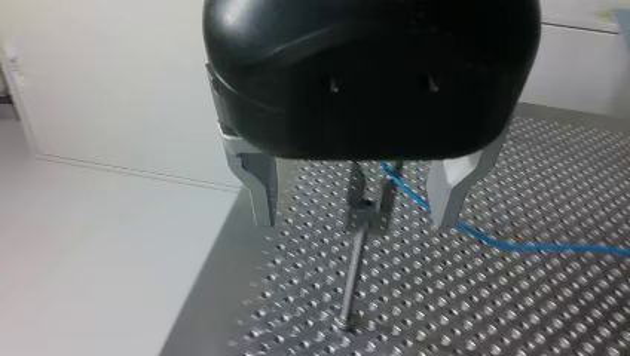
For my depth test, please say which of the forked clip at [364, 208] and the spot at pixel [214, 244] is the farther object.
spot at pixel [214, 244]
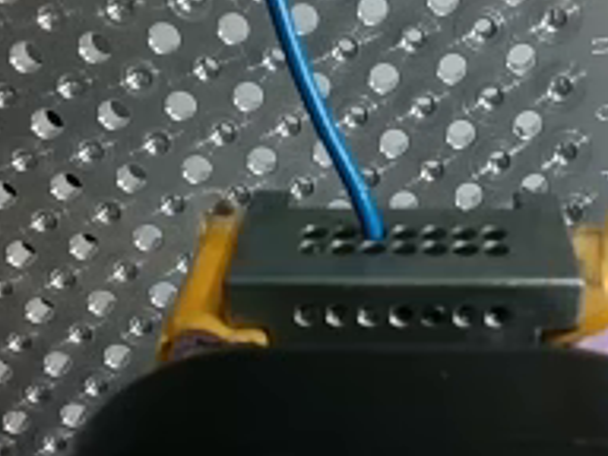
For my depth test, please say which of the black connector at [394, 248] and the spot at pixel [144, 422] is the farther object.
black connector at [394, 248]
